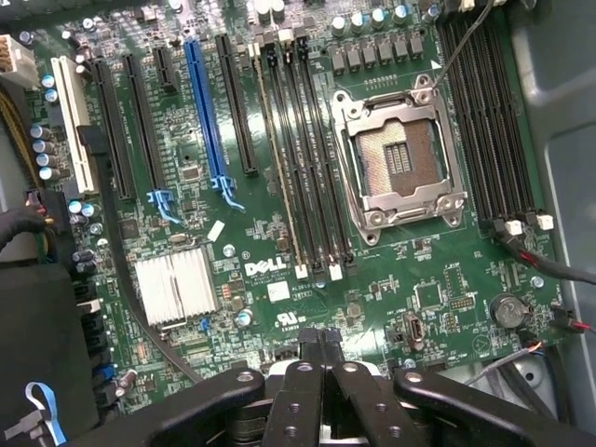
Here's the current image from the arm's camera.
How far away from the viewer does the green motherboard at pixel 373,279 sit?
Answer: around 9.6 in
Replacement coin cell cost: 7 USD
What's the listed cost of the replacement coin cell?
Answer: 7 USD
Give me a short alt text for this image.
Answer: A black robot gripper over a green computer motherboard inside its case.
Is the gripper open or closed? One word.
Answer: Closed
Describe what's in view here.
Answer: A green Dell motherboard sits inside a computer chassis, with an empty-looking CPU socket, banks of memory slots on both sides of it and expansion slots to the left, one of them blue. There's a pale finned heatsink, a coin cell battery and several cables around the board. A black gripper reaches in from the bottom edge.
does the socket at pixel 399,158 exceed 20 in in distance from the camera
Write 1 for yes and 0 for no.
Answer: 0
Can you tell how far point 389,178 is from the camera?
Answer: around 9.4 in
